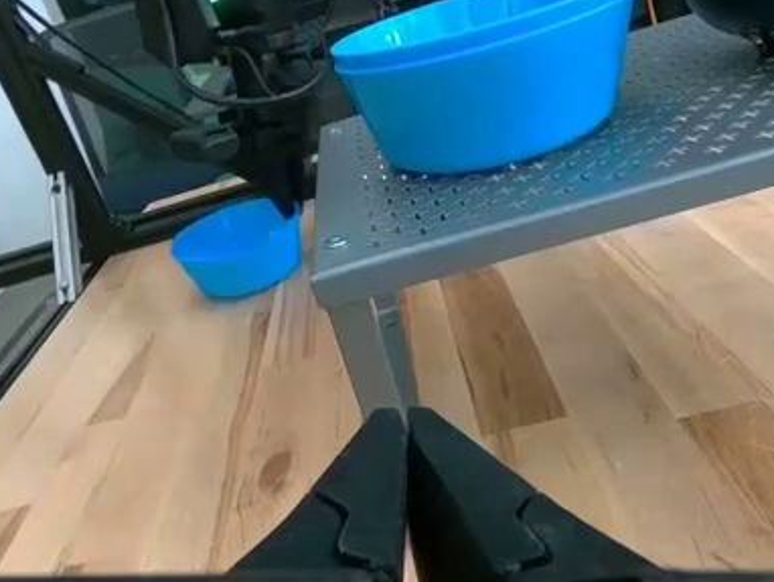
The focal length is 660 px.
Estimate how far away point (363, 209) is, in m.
0.26
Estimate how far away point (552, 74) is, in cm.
22.5
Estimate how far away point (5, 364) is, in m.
0.59
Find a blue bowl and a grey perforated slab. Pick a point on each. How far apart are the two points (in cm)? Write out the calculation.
Blue bowl: at (238, 250), depth ≈ 60.3 cm
Grey perforated slab: at (732, 124), depth ≈ 22.5 cm
Gap in the image plane ≈ 22.9 cm
Depth gap = 60.3 - 22.5 = 37.8 cm
Straight-line distance = √(gap in the image plane² + depth gap²) = √(22.9² + 37.8²) = 44.2 cm
